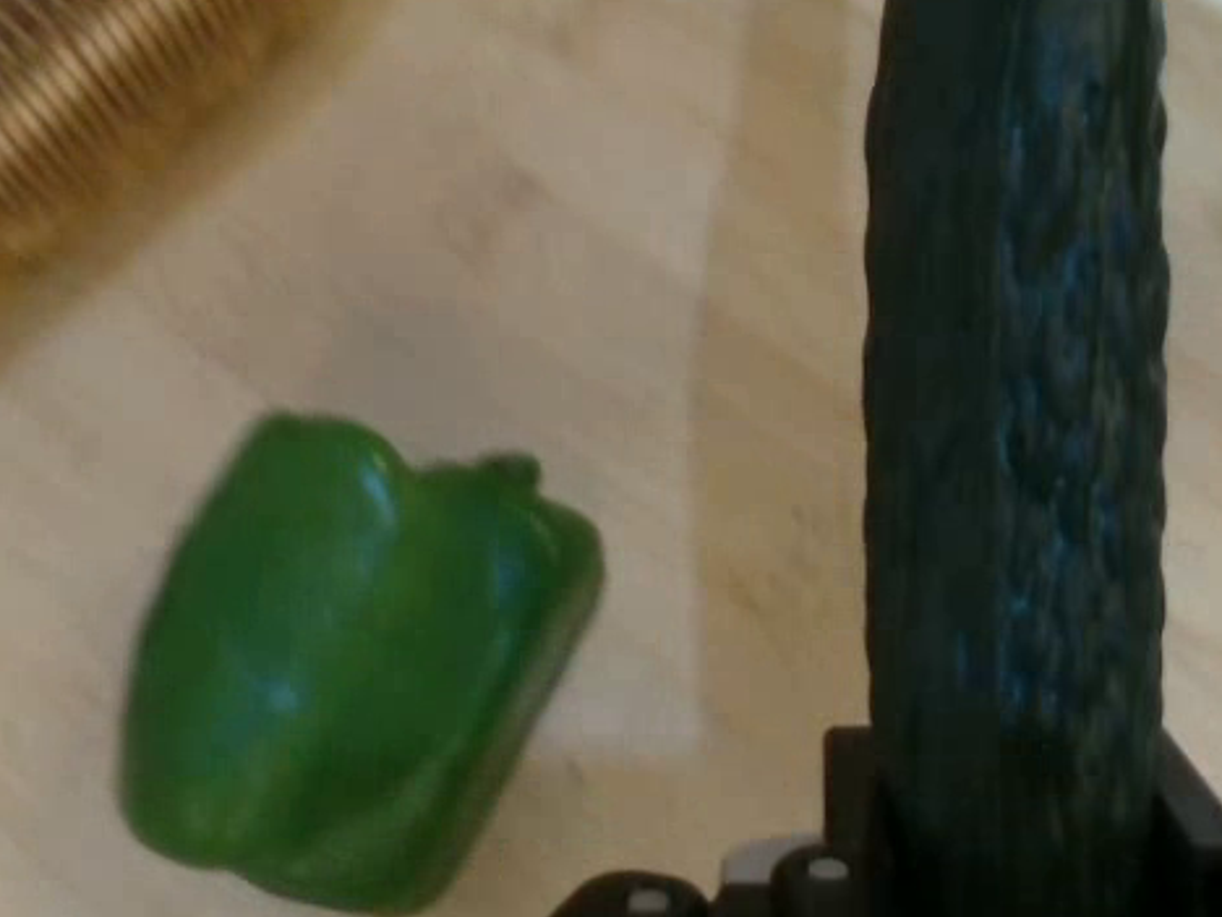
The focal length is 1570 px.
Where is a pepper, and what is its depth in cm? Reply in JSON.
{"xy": [340, 664], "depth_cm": 25.2}
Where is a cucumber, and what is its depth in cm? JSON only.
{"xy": [1019, 442], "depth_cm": 14.3}
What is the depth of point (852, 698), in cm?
30.3
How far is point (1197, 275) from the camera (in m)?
0.320
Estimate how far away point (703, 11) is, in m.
0.335
